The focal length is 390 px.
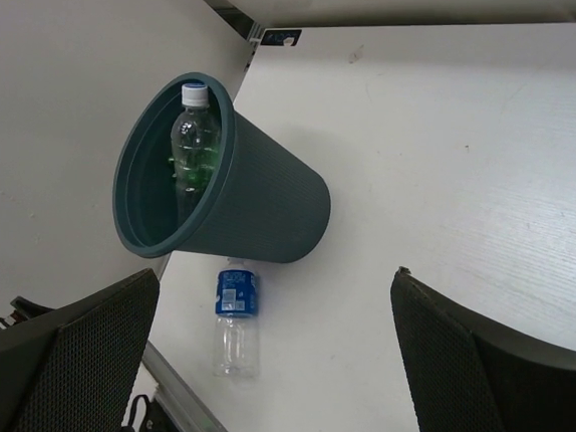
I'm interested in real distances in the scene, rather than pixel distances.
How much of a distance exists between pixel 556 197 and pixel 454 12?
299 millimetres

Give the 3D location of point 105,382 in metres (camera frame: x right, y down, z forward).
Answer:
(-0.050, 0.046, 0.106)

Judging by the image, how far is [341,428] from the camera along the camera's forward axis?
19.66 inches

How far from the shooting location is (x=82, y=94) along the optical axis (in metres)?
0.703

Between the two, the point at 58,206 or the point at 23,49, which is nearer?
the point at 23,49

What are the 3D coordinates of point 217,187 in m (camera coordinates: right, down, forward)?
(-0.073, -0.029, 0.407)

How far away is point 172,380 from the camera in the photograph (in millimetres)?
737

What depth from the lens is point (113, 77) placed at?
0.729 meters

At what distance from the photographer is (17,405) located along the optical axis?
0.073m

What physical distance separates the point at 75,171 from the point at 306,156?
43.4cm

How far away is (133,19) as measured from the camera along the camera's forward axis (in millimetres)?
719

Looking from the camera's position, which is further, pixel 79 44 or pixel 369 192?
pixel 79 44

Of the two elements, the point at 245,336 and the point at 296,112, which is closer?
the point at 245,336

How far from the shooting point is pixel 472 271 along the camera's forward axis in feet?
1.483

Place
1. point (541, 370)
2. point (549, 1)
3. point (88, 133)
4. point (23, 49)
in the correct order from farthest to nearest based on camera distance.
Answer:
point (88, 133) → point (23, 49) → point (549, 1) → point (541, 370)

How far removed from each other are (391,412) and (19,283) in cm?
69.6

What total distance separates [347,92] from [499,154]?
26.8 centimetres

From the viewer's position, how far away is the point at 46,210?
724 millimetres

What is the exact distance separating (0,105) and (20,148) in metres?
0.070

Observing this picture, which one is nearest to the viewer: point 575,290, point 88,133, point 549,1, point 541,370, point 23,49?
point 541,370

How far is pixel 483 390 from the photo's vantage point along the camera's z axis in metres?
0.077

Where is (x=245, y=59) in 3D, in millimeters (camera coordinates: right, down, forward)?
(-97, -355, 910)
